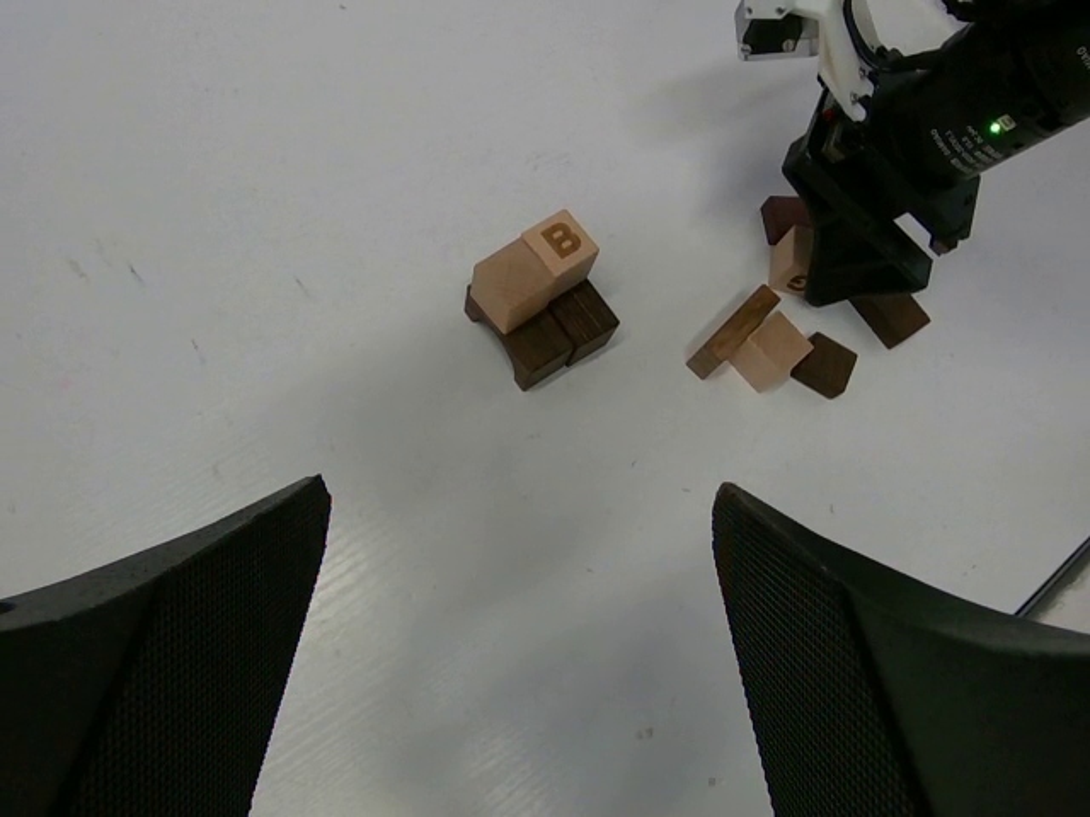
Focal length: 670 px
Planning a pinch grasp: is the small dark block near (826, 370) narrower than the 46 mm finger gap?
Yes
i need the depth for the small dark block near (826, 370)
39.8 cm
